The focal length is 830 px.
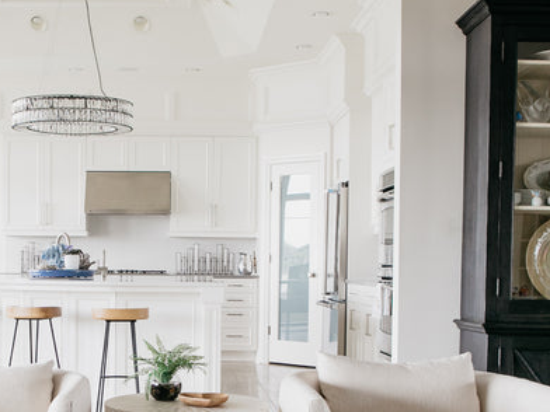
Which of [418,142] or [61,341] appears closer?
[418,142]

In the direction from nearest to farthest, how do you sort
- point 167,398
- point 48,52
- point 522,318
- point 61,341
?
point 167,398, point 522,318, point 61,341, point 48,52

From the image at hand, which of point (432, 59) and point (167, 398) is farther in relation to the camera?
point (432, 59)

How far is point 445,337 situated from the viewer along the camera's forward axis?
4734mm

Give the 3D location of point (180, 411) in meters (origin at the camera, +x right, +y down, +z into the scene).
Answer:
(-0.32, 0.70, 2.76)

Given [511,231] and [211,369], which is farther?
[211,369]

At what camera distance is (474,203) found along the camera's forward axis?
15.0 feet

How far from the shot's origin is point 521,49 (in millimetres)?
4538

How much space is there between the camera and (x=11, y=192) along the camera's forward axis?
912 centimetres

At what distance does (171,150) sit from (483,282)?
18.3 ft

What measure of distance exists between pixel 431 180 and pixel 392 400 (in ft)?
6.96

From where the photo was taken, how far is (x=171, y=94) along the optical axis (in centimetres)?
942

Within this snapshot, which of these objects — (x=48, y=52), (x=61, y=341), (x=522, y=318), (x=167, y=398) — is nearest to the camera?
(x=167, y=398)

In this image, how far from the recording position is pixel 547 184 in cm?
453

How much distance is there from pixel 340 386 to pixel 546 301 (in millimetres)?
1911

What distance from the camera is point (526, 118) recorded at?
14.9ft

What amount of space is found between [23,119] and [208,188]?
3.39 metres

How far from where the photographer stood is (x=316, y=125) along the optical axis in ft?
28.1

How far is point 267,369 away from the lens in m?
8.23

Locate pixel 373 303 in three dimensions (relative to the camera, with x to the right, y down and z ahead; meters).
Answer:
(0.71, 0.72, 6.19)

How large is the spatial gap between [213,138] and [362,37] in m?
2.47

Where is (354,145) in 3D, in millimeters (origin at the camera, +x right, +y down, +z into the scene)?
(660, -510, 7536)

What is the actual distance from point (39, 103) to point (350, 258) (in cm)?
297
